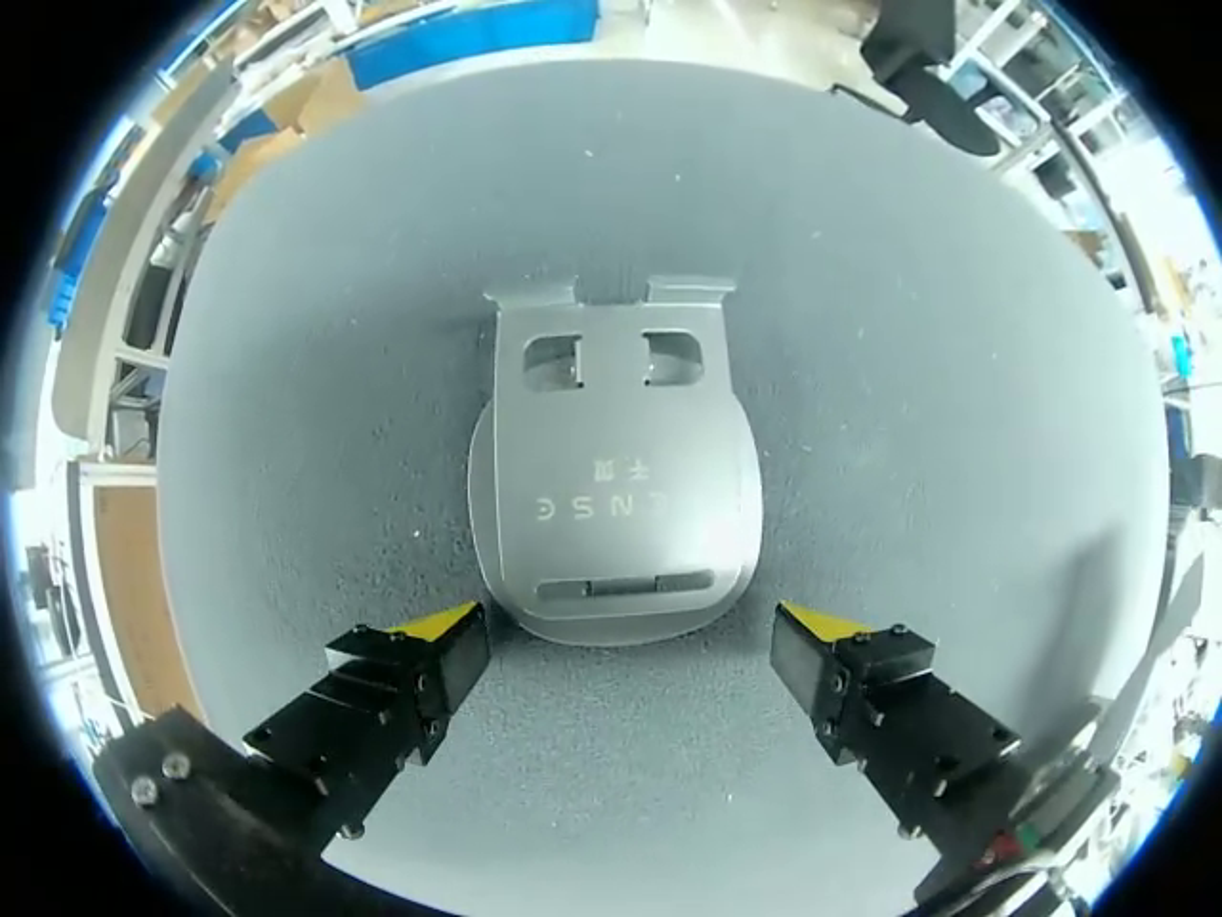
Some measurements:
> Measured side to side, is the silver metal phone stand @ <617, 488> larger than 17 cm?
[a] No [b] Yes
a
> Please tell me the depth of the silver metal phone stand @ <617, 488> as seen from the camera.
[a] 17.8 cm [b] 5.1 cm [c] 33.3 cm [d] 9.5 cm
d
